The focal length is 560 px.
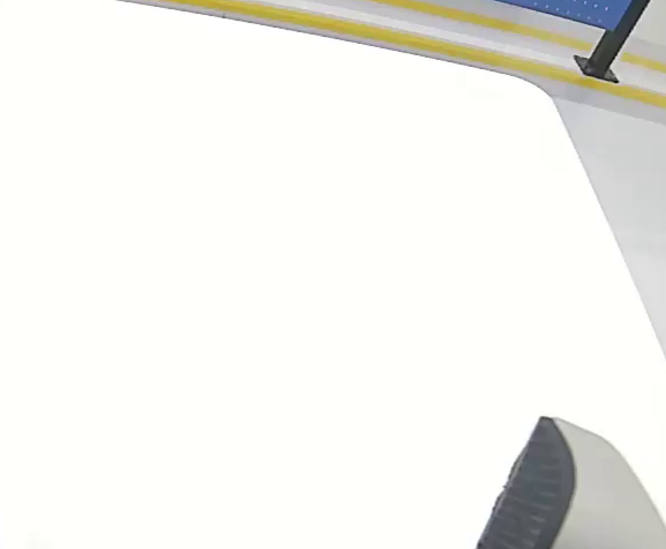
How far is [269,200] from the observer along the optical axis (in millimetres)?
317

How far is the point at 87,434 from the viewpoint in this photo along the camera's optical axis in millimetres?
193

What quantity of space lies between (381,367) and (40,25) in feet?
1.122

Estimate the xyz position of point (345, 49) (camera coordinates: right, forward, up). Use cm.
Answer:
(0.6, 46.5, 16.1)

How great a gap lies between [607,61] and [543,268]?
2246 mm

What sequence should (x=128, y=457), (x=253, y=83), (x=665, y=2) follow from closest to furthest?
1. (x=128, y=457)
2. (x=253, y=83)
3. (x=665, y=2)

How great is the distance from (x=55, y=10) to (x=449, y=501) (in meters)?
0.422

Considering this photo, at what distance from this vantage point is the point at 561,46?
91.34 inches

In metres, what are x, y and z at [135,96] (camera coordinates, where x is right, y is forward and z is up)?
(-0.124, 0.360, 0.105)

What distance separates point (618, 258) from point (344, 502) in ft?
0.811

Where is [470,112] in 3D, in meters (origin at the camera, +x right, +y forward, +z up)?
(0.095, 0.442, 0.108)

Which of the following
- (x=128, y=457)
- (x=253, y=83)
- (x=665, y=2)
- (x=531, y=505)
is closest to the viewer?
(x=531, y=505)

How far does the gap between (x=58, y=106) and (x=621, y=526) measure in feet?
1.168

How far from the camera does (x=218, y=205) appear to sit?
0.304 m

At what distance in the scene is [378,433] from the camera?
0.225 meters

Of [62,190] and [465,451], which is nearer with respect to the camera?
[465,451]

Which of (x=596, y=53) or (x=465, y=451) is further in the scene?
(x=596, y=53)

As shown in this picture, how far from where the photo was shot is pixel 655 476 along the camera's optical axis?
0.246 metres

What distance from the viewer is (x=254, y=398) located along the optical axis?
0.222 meters

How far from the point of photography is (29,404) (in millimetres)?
196

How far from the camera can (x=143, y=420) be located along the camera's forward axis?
203mm

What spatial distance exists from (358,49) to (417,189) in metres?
0.167

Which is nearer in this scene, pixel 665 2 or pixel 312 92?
pixel 312 92
